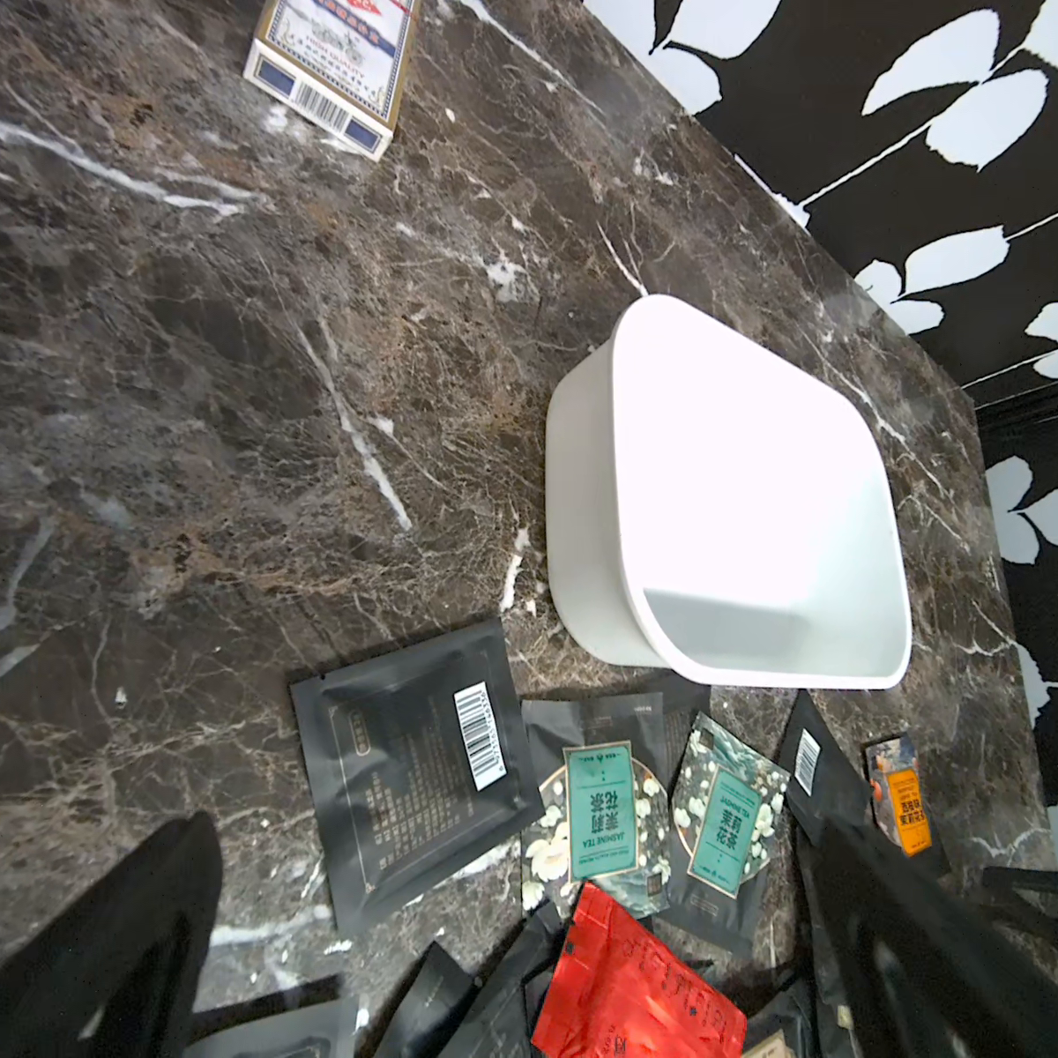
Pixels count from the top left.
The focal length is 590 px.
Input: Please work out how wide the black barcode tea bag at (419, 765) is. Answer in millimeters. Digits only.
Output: 86
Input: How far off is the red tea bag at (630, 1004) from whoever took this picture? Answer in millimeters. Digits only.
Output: 228
